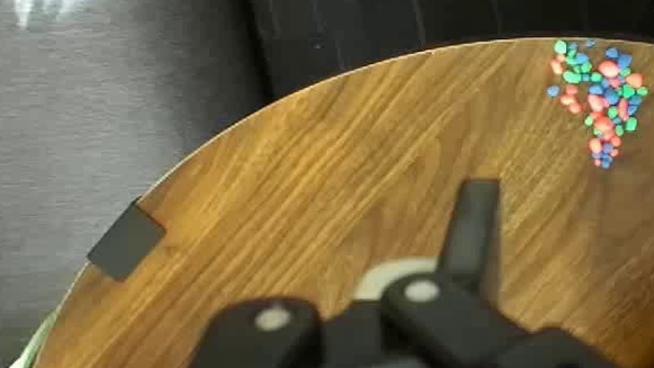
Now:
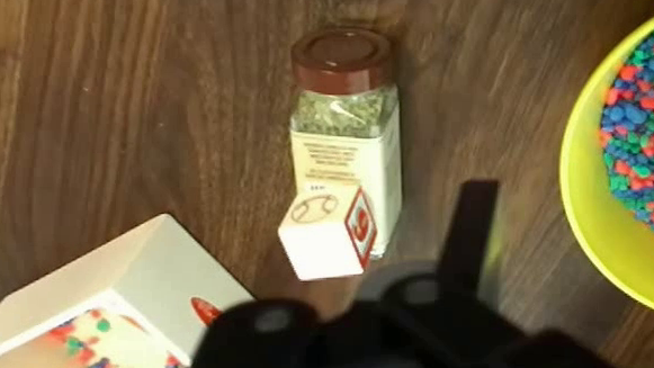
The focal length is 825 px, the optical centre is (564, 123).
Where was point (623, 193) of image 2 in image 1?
out of view
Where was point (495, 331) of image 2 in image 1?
on the gripper
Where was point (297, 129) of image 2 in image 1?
out of view
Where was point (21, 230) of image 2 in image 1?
out of view
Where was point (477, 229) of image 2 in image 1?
on the gripper
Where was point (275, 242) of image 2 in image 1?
out of view
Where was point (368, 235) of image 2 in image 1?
out of view
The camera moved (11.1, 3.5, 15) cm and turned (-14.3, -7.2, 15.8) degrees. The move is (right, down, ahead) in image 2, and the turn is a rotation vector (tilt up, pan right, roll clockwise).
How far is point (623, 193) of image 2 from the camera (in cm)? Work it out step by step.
Match in image 1: out of view, so can't triangulate
Estimated depth ≈ 39.1 cm
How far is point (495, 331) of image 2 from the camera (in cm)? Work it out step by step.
Match in image 1: it moves with the camera, so can't triangulate
Estimated depth ≈ 10.3 cm
